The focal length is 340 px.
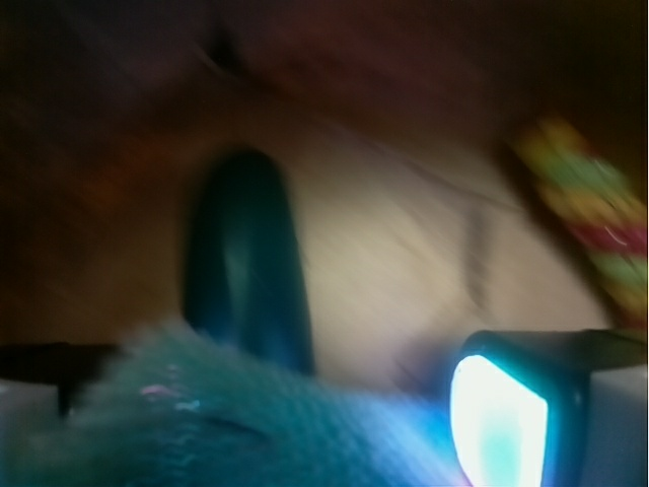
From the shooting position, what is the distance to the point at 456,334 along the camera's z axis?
3.27 inches

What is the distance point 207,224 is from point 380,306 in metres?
0.050

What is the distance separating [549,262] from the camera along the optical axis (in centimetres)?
8.6

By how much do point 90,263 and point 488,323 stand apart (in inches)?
4.19

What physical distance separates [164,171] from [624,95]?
12.0cm

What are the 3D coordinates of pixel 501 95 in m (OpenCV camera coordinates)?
(0.049, -0.039, 0.082)

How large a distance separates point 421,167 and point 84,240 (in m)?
0.094

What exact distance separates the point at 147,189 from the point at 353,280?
0.062 m

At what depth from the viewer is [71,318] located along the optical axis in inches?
3.41

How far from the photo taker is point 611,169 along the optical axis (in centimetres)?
7.4

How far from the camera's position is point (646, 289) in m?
0.072

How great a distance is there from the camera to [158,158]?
9.2 centimetres

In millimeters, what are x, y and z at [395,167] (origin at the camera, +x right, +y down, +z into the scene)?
(24, -22, 90)

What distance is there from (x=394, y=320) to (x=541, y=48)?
7.3 centimetres

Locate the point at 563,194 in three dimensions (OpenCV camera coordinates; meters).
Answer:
(0.063, -0.013, 0.079)

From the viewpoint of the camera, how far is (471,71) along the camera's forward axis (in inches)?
3.19

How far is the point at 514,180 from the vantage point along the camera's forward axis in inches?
3.47

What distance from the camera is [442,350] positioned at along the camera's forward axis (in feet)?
0.270
